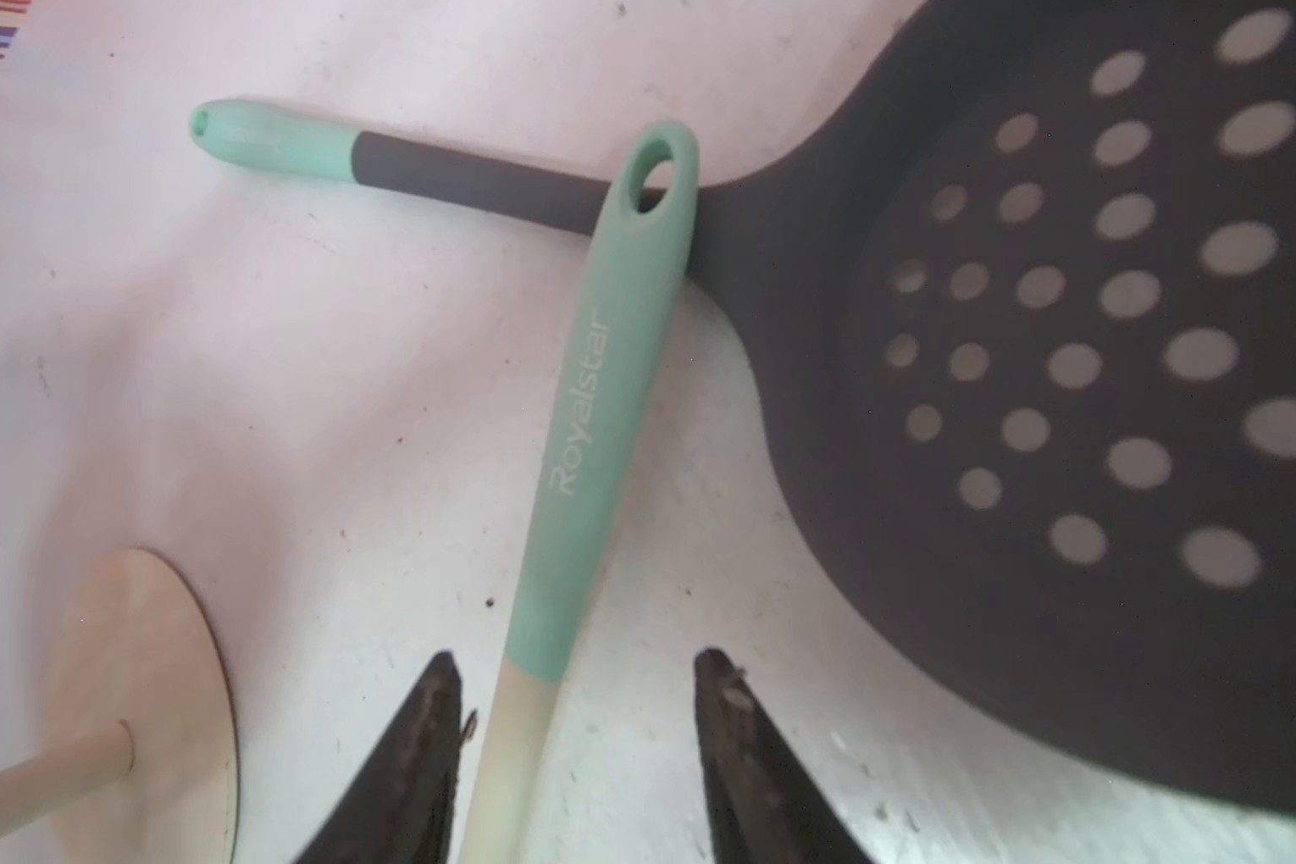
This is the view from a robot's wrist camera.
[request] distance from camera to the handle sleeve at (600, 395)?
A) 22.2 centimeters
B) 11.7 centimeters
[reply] B)
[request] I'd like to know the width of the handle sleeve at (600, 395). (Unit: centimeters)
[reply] 1.8 centimeters
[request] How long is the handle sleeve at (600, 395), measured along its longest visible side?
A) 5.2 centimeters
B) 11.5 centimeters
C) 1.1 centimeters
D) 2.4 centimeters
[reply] B)
